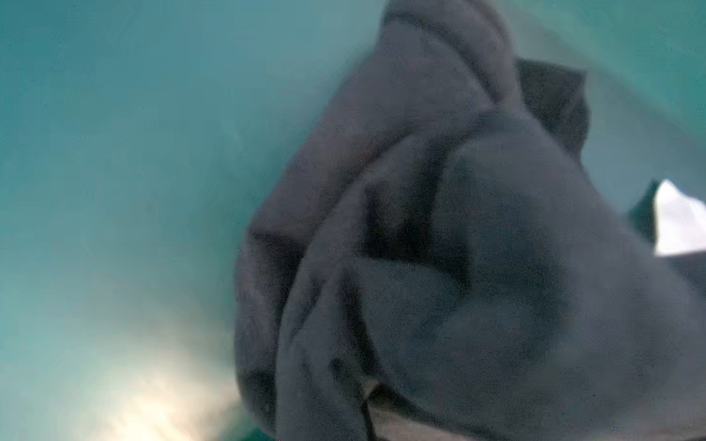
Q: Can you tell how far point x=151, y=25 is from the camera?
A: 0.081 meters.
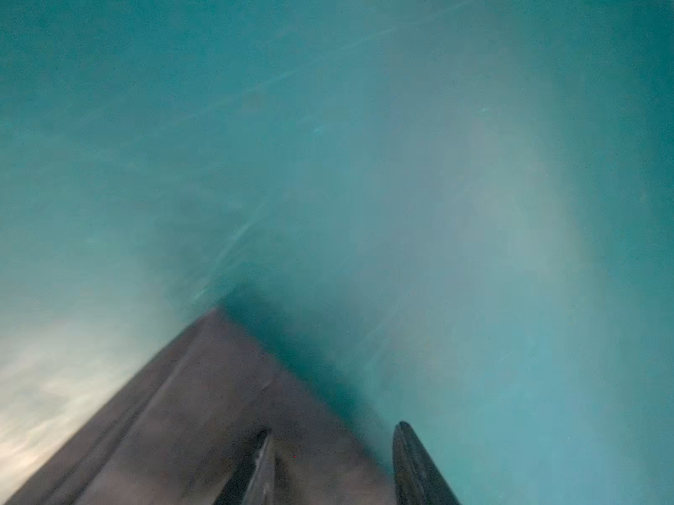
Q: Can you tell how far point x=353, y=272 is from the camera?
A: 0.103 meters.
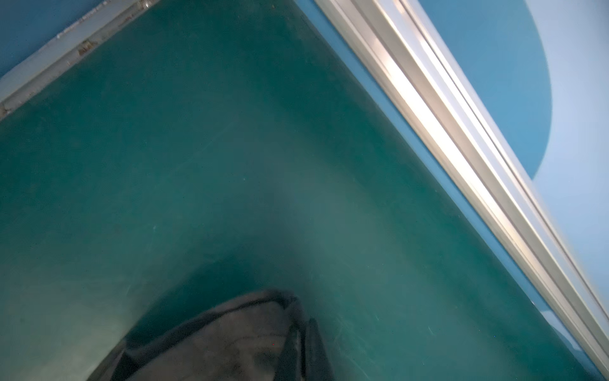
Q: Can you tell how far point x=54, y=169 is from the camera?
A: 0.131 meters.
